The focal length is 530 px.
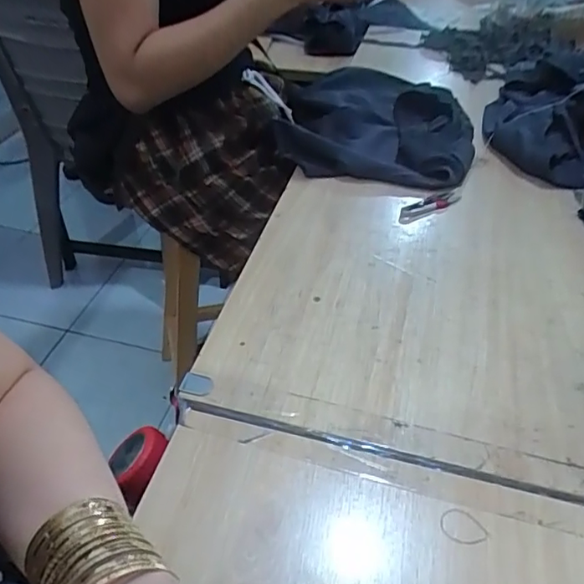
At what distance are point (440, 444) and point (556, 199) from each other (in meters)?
0.448

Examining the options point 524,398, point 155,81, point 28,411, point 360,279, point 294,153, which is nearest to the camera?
point 28,411

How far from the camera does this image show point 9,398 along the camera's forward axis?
0.318 meters

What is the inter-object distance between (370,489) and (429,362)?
150mm

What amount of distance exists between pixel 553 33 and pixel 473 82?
0.288m

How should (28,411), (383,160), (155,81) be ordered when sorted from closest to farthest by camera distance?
(28,411), (155,81), (383,160)

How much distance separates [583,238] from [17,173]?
7.188 ft

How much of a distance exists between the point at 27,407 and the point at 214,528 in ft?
0.519

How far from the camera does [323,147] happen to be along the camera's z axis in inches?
30.65

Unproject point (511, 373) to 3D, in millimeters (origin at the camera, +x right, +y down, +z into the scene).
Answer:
(205, 76, 501)

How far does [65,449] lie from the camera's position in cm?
30.0

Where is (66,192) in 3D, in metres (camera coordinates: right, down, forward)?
(-0.980, -0.435, 2.310)

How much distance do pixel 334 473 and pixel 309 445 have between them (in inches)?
1.24

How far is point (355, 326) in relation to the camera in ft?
1.769

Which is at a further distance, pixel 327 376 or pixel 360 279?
pixel 360 279

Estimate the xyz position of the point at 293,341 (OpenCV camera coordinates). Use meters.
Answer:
(0.001, 0.048, 0.517)

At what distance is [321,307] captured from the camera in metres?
0.559

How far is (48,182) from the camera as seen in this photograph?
1.620 meters

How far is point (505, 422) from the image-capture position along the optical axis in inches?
18.12

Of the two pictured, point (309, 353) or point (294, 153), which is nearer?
point (309, 353)

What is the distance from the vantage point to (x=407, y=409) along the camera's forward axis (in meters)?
0.469

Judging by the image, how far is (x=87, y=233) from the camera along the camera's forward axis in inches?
91.84
